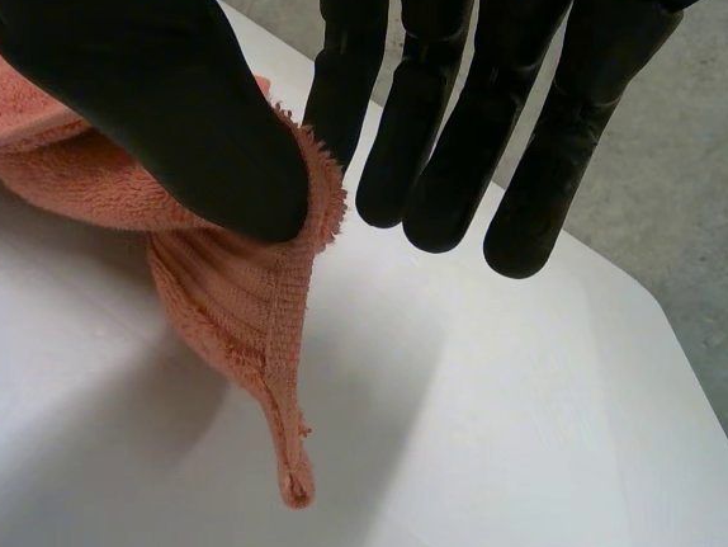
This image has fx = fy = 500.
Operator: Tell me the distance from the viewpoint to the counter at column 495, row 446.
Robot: 23.3cm
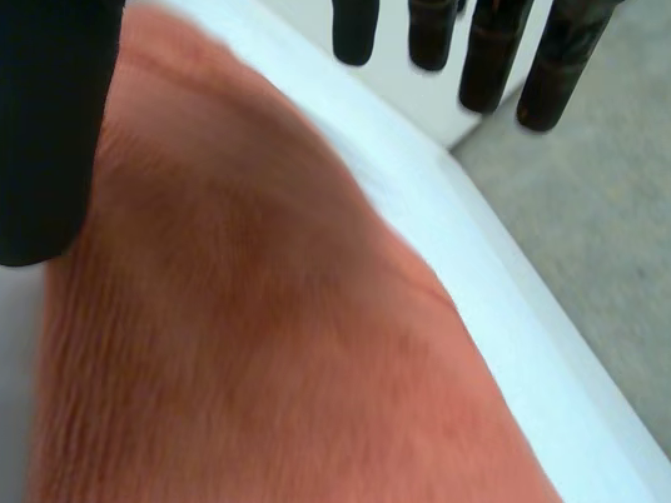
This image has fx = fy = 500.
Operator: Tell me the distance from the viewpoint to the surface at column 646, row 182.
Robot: 61.3cm
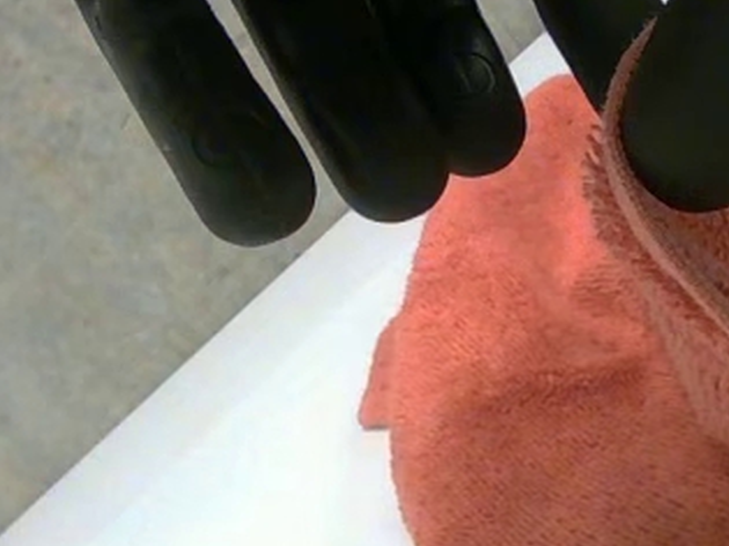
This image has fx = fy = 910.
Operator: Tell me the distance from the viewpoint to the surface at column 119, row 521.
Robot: 50.8cm
